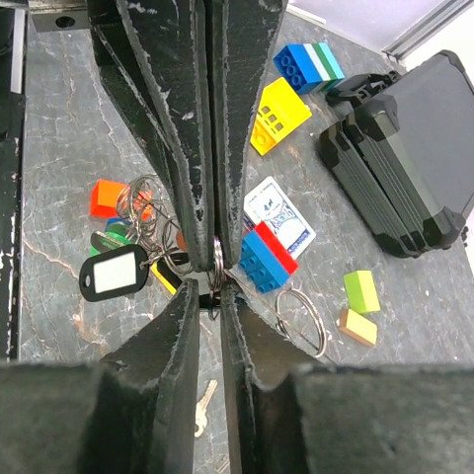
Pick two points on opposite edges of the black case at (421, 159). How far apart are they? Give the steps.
Physical size: about 20.3 cm
Opposite edges: (379, 91), (464, 227)
Size in pixels = sqrt((464 - 379)^2 + (227 - 91)^2) = 160 px
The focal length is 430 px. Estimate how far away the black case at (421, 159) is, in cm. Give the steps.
Depth = focal length * physical size / size in pixels = 430 * 20.3 / 160 = 54.6 cm
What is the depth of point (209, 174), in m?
0.12
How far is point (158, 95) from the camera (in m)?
0.10
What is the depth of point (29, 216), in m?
0.36
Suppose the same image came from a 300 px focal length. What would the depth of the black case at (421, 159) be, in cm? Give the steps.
Depth = focal length * physical size / size in pixels = 300 * 20.3 / 160 = 38.1 cm
